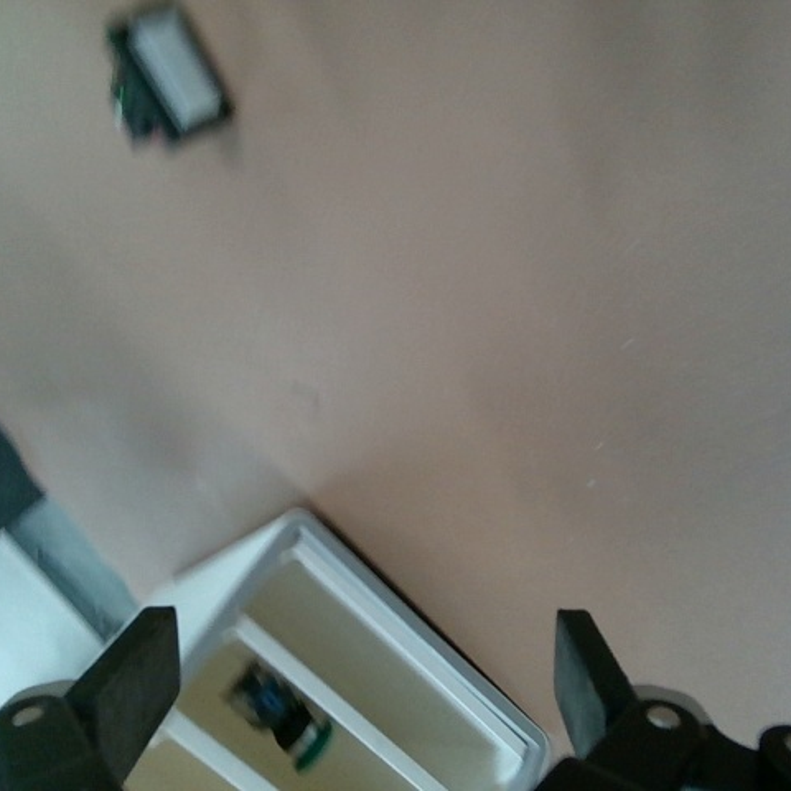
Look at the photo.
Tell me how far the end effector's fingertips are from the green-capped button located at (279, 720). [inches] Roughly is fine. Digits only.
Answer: 13
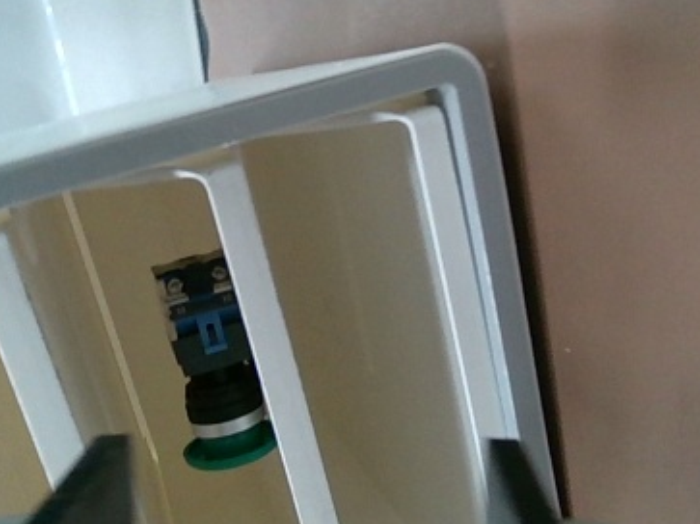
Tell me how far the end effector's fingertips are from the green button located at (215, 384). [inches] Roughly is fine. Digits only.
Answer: 5
